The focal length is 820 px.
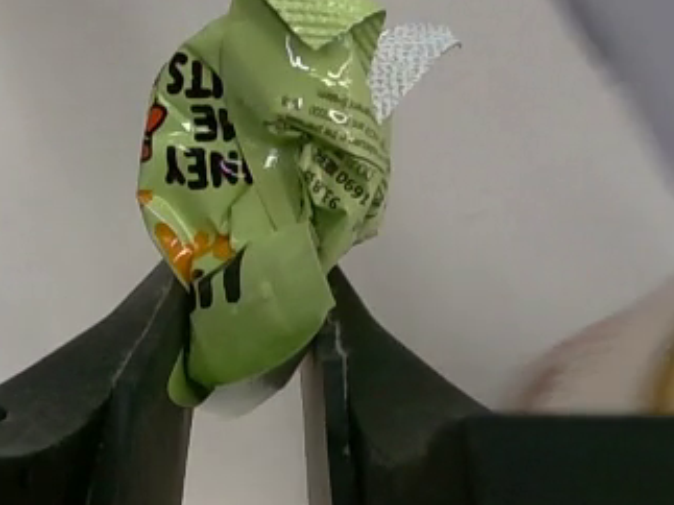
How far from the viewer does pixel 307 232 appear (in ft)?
0.387

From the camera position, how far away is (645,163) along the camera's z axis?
2.113 feet

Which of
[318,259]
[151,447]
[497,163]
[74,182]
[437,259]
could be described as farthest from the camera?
[497,163]

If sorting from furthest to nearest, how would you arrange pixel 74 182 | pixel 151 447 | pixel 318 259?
pixel 74 182, pixel 318 259, pixel 151 447

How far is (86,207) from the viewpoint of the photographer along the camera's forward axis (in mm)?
530

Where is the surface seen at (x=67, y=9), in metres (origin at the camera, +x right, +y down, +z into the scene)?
(-0.199, -0.179, 0.578)

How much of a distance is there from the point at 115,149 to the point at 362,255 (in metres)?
0.183

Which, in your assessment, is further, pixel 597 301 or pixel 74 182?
pixel 597 301

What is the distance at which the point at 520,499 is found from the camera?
0.035m

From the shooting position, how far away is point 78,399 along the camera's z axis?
0.080 m

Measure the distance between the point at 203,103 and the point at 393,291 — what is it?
439 mm

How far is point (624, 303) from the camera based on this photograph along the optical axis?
23.41 inches

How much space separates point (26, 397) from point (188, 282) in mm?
45

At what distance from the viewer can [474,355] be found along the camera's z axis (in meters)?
0.555

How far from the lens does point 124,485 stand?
8.6 centimetres

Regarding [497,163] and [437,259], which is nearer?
[437,259]

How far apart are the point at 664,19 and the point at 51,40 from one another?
0.451m

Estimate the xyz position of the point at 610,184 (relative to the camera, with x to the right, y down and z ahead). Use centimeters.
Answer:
(20.6, -5.2, 62.8)

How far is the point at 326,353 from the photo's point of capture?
0.097 metres

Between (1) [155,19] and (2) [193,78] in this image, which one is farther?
(1) [155,19]

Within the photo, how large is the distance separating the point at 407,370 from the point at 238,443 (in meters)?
0.425

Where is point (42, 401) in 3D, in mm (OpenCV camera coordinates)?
(-28, 14, 79)

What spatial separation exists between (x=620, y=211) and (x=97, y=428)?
59.6cm
